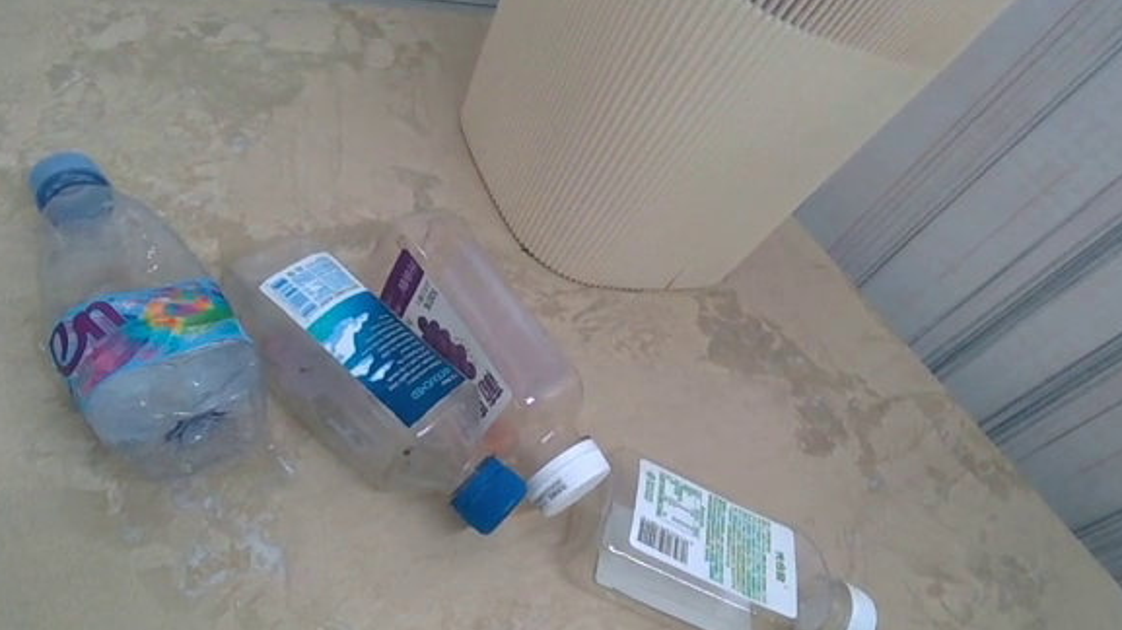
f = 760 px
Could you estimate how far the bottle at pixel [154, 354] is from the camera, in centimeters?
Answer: 28.3 cm
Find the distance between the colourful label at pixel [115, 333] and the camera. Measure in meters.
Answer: 0.283 m
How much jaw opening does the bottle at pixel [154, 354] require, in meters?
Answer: 0.068 m
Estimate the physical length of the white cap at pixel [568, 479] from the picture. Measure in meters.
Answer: 0.039 m
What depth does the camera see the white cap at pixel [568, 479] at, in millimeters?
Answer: 339 mm
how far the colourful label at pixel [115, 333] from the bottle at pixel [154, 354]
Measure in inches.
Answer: 0.7 in
